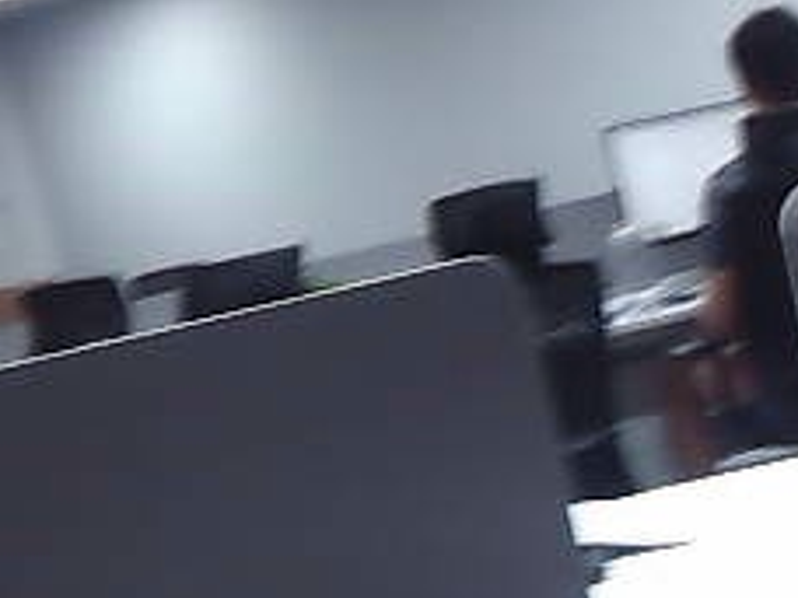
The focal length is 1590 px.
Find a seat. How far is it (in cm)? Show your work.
Pixel: (75, 312)
Opposite edges: (33, 321), (125, 303)
Size in the image = sqrt((125 - 33)^2 + (321 - 303)^2) = 94 px
True size ≈ 21.4 cm
Depth = focal length * true size / size in the image = 1590 * 21.4 / 94 = 362.0 cm
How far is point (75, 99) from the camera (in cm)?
591.2
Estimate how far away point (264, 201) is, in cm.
581.7
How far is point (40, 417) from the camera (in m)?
1.16
